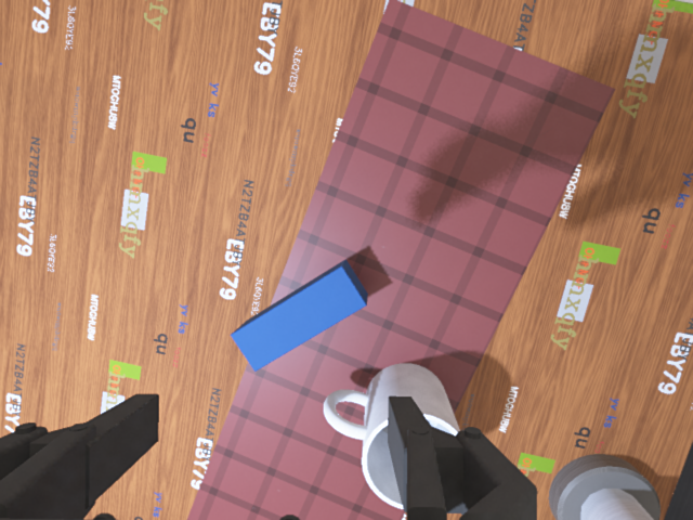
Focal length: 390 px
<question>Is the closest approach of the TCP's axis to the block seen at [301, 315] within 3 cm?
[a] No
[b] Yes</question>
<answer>b</answer>
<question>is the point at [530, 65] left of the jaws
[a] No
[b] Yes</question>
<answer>a</answer>
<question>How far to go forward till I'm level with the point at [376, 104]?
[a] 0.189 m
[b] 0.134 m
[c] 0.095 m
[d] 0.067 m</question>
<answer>a</answer>
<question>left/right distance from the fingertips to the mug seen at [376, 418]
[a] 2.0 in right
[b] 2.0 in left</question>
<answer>a</answer>
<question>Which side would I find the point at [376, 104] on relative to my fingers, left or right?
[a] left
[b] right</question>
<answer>b</answer>
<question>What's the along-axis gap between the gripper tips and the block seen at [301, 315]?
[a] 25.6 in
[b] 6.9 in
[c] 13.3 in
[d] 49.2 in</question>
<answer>b</answer>
